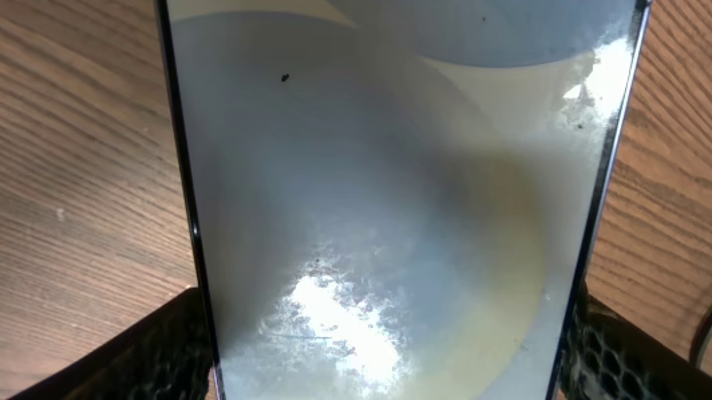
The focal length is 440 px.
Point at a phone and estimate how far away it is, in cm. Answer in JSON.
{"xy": [402, 51], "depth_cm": 6.7}
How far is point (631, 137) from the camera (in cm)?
21.5
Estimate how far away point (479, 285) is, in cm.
8.0
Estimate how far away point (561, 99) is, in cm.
6.9
